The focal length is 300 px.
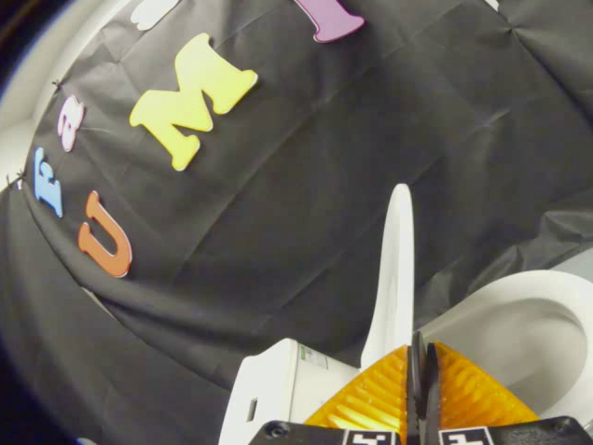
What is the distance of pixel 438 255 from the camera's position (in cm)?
102.1

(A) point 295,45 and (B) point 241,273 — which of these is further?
(B) point 241,273

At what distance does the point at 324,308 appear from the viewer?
1.112 m

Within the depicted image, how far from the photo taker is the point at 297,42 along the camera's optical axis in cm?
75.3

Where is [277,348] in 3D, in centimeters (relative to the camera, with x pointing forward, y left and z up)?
(58.5, 6.3, -29.3)

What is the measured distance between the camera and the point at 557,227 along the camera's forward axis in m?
0.793

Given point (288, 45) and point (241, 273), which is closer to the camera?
point (288, 45)

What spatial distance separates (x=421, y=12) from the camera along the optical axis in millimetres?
630

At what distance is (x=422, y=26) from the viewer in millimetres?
666

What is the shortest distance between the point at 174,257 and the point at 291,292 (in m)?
0.470

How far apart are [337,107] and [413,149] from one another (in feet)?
0.953

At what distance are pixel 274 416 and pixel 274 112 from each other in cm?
84.2

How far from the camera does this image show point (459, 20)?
1.948ft

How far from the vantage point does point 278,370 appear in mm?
498

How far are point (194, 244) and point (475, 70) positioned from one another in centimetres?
111.6

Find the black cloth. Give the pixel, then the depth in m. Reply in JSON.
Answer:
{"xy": [396, 131], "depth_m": 0.858}

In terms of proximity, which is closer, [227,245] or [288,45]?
[288,45]

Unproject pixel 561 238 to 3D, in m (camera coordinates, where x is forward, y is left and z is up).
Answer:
(0.791, -0.963, -0.067)

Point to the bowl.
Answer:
(527, 345)
